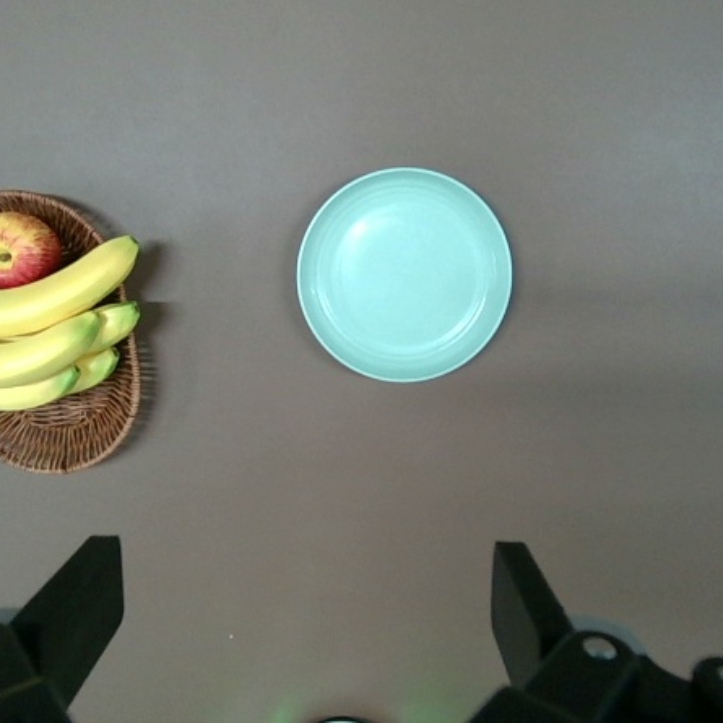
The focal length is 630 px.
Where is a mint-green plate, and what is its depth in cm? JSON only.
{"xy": [405, 260], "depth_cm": 60.0}
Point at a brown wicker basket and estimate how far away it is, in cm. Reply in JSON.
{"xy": [70, 434], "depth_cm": 64.5}
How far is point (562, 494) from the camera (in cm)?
64.2
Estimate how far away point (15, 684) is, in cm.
8.8
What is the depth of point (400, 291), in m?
0.605
